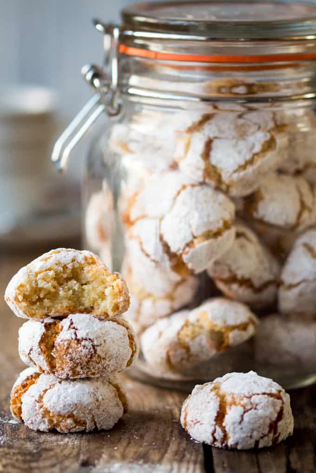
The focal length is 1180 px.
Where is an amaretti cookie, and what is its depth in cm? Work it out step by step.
Location: (66, 287)
Endpoints: (6, 288), (126, 287)
Size in pixels = sqrt((126 - 6)^2 + (288 - 287)^2) = 120 px
Real size ≈ 4.3 cm
Distance = focal length * real size / size in pixels = 1180 * 4.3 / 120 = 42.3 cm
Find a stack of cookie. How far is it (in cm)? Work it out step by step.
Location: (70, 341)
Endpoints: (69, 250), (73, 431)
Size in pixels = sqrt((73 - 69)^2 + (431 - 250)^2) = 181 px
Real size ≈ 6.6 cm
Distance = focal length * real size / size in pixels = 1180 * 6.6 / 181 = 43.0 cm
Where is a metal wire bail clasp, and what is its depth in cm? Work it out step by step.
Location: (97, 100)
Endpoints: (62, 170), (118, 28)
Size in pixels = sqrt((118 - 62)^2 + (170 - 28)^2) = 153 px
Real size ≈ 6.6 cm
Distance = focal length * real size / size in pixels = 1180 * 6.6 / 153 = 50.9 cm
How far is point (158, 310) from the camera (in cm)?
47.7
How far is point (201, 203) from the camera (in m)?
0.453
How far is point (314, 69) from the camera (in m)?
0.484
